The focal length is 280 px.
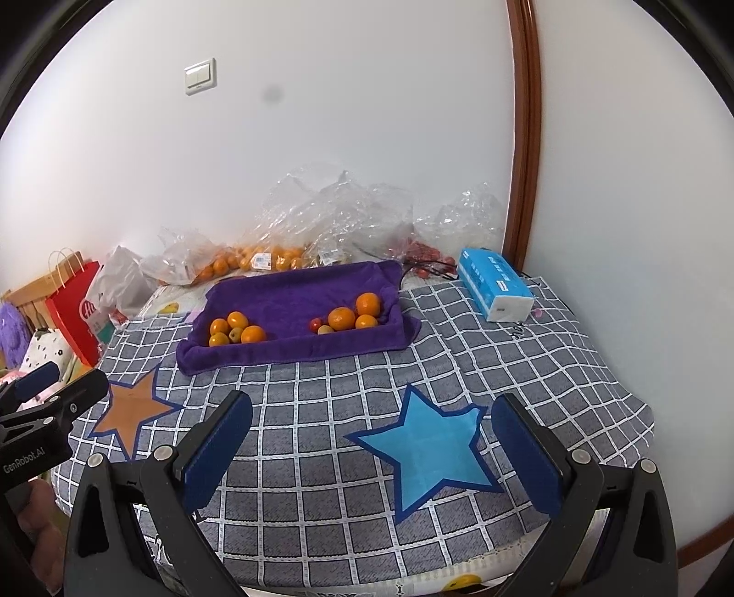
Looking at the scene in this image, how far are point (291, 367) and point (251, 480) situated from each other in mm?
173

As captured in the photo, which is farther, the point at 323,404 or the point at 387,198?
the point at 387,198

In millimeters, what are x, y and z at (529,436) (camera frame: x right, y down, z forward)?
(51, 40, 76)

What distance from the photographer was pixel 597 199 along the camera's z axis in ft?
1.260

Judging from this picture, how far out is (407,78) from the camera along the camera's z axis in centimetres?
47.3

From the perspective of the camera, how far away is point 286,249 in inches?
24.13

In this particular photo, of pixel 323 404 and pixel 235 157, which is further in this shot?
pixel 235 157

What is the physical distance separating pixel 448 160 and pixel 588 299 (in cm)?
44.9

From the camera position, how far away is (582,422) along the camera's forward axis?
0.854 ft

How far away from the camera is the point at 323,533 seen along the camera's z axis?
0.665ft

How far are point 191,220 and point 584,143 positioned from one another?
3.092 feet

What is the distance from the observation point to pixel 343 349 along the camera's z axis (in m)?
0.394

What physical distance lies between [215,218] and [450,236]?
0.585 m

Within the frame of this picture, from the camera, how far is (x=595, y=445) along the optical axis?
22.9 centimetres

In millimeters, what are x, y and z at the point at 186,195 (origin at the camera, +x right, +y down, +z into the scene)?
(-481, -303, 573)

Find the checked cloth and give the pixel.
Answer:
[321,395]

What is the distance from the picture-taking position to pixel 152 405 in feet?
0.999

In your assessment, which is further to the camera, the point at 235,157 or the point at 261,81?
the point at 235,157
